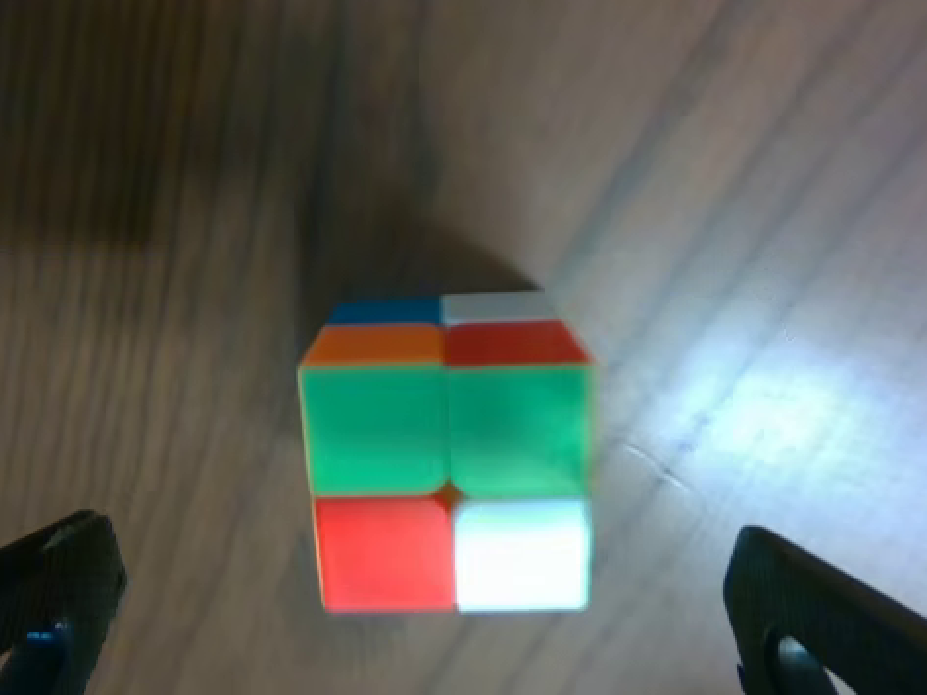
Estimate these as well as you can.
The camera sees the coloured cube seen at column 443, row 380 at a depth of four inches.
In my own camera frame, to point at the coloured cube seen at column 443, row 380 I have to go up.
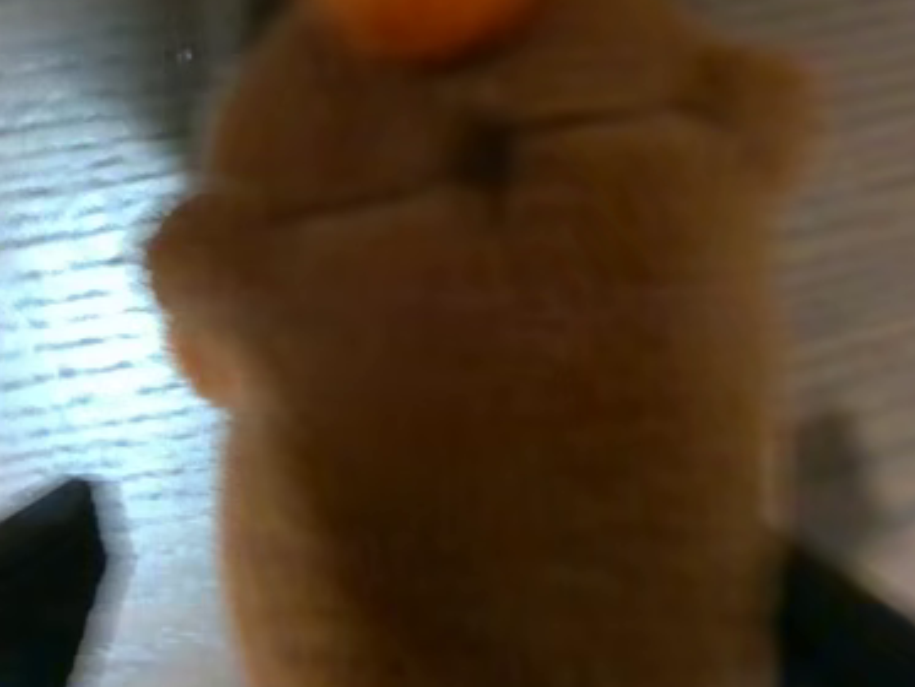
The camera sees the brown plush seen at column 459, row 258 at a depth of three inches.
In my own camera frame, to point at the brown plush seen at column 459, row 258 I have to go up.
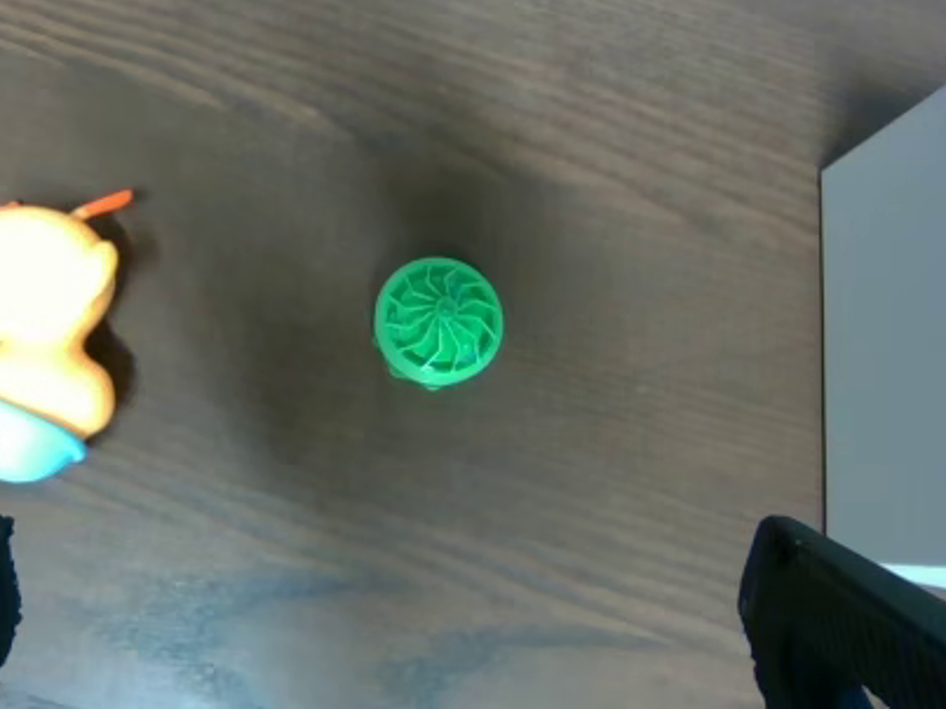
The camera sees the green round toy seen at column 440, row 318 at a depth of twelve inches.
